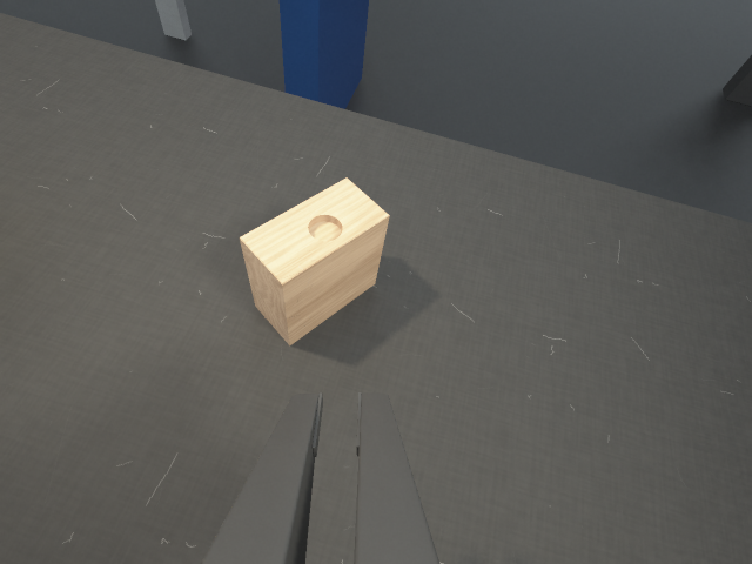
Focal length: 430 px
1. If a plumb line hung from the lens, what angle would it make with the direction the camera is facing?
33 deg.
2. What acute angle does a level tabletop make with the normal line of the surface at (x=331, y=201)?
90 deg.
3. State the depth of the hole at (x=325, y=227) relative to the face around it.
0.5 cm.
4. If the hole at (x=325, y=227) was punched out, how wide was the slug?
1.7 cm.
